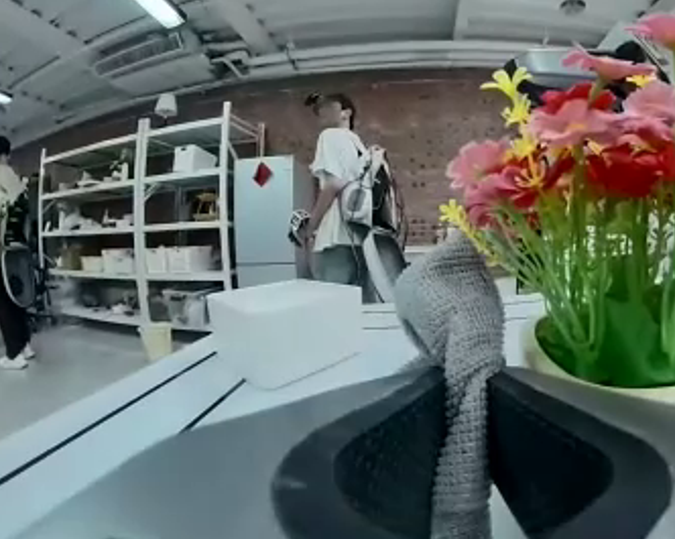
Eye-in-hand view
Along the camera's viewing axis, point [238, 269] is 279.0 cm out.
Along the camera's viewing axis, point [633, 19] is 140.3 cm out.
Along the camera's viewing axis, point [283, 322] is 27.9 cm out.
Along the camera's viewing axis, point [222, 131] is 259.0 cm out.
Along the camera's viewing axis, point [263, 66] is 286.6 cm out.
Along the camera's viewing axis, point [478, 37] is 242.5 cm out.
